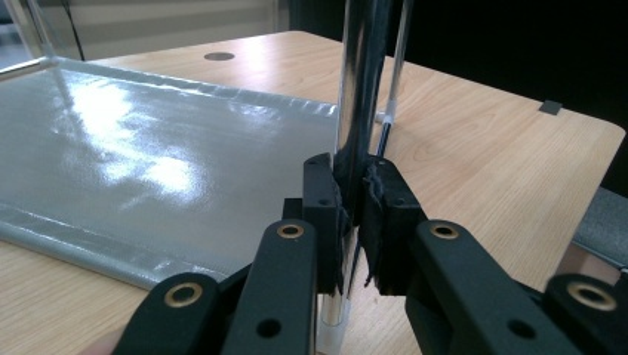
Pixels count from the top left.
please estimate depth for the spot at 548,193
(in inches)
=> 10.5 inches
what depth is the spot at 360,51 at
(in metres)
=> 0.075 metres
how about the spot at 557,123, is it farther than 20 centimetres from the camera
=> Yes
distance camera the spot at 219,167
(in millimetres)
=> 270 millimetres
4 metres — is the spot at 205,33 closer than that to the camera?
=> Yes
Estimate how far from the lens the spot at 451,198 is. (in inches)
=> 10.0 inches
